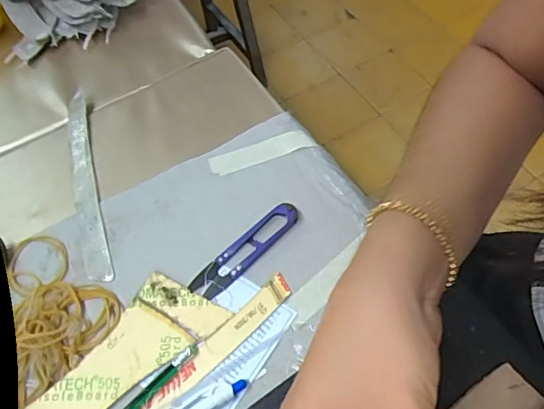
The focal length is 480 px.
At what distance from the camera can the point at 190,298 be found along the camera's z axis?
1.093ft

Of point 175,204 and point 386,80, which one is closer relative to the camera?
point 175,204

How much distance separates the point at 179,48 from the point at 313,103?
0.947 metres

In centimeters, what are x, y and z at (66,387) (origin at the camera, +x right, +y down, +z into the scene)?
(-13.0, 11.6, 30.3)

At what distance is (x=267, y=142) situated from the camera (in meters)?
0.399

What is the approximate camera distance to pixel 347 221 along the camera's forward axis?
36.2 centimetres

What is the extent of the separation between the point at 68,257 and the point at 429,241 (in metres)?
0.262

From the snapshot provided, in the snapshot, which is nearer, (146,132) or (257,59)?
(146,132)

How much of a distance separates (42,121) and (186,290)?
0.224 meters

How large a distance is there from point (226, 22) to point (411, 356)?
1381 millimetres

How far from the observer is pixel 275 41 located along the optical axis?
155.0cm

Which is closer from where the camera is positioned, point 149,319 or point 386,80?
point 149,319

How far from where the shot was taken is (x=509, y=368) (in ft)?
0.832

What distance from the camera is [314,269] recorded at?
1.129 ft

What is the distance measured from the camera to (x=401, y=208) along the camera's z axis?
0.230m

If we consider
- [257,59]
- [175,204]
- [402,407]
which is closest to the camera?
[402,407]

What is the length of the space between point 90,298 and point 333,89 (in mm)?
1195

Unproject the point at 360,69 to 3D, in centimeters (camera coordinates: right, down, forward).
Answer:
(27.3, -41.5, 147.2)

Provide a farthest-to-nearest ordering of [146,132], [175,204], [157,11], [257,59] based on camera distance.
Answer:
[257,59]
[157,11]
[146,132]
[175,204]

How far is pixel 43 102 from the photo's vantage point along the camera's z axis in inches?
17.50

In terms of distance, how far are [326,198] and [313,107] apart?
1.049 meters

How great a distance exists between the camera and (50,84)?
1.498ft

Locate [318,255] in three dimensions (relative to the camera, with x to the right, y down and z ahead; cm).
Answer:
(3.4, 3.7, 35.1)
